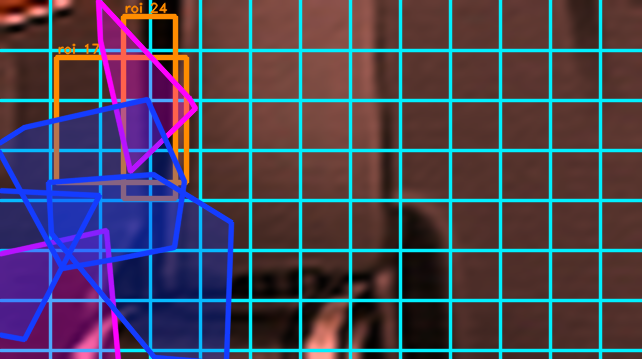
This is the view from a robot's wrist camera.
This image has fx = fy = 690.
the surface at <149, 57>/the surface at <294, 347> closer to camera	The surface at <294, 347>.
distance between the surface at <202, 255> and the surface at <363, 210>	128 mm.
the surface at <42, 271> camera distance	546 mm.
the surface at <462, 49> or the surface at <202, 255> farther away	The surface at <202, 255>.
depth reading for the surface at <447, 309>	402 mm.
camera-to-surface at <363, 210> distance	462 mm.
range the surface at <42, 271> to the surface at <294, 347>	262 mm.
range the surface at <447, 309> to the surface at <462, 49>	155 mm.
